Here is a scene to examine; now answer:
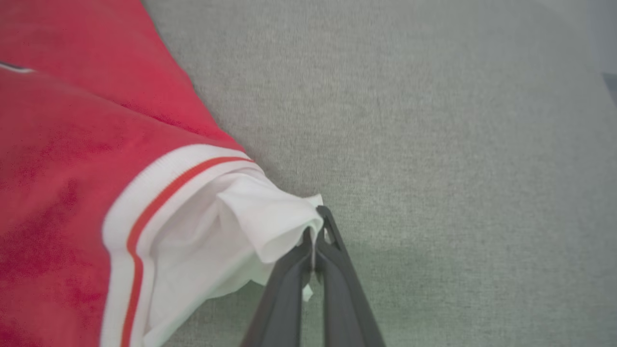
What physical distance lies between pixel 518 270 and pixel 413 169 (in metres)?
0.09

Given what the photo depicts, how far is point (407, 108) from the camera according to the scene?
0.19 m

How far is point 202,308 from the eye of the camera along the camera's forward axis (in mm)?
136

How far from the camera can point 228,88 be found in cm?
17.9

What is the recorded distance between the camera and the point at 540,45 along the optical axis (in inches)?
9.65

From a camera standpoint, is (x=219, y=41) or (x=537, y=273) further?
(x=219, y=41)

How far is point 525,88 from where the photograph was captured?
0.21m

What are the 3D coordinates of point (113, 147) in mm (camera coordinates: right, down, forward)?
(-110, -15, 133)

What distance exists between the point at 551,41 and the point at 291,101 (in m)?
0.31

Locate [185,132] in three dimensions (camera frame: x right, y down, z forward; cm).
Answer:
(-7.6, -2.5, 14.7)

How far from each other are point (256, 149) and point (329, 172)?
5.2 centimetres

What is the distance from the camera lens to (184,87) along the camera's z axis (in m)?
0.16

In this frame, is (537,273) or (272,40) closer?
(537,273)

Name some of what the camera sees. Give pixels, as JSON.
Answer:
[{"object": "garment", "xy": [72, 168]}]

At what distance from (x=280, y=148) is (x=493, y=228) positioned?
0.510 feet

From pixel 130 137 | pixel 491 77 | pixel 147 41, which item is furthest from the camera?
pixel 491 77

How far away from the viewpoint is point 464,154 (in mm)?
177

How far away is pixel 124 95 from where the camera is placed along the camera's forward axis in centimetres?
15.0
